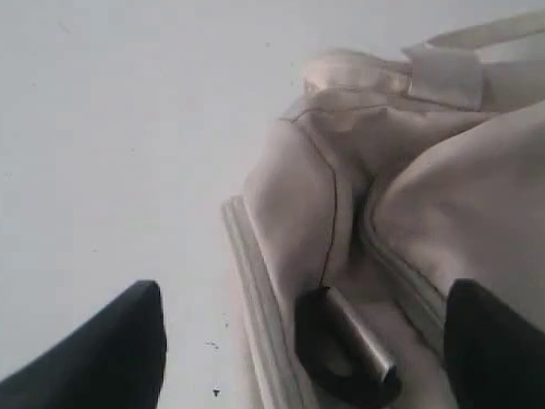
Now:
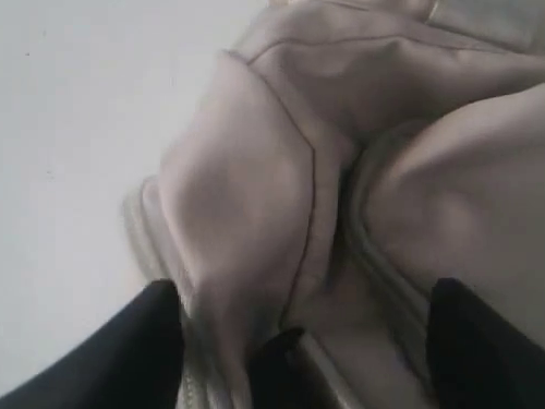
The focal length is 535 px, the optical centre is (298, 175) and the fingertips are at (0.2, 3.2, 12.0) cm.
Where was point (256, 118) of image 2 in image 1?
[298, 152]
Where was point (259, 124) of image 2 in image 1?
[301, 156]
